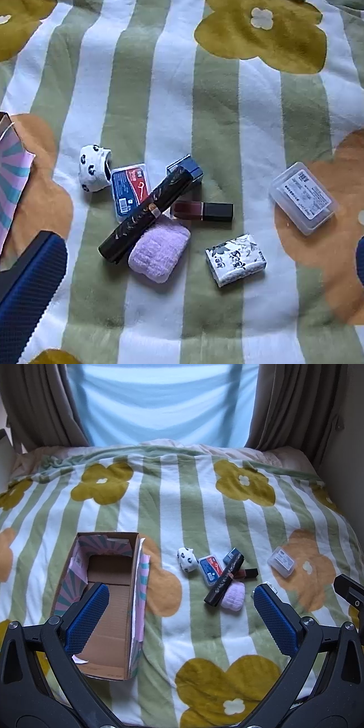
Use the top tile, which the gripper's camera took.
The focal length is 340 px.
further back: the long black tube at (146, 214) or the striped flower blanket at (243, 91): The striped flower blanket
the lilac pouch at (158, 249) width (real): 5.2 cm
depth of the lilac pouch at (158, 249): 36.8 cm
depth of the red-blue card case at (129, 185): 42.8 cm
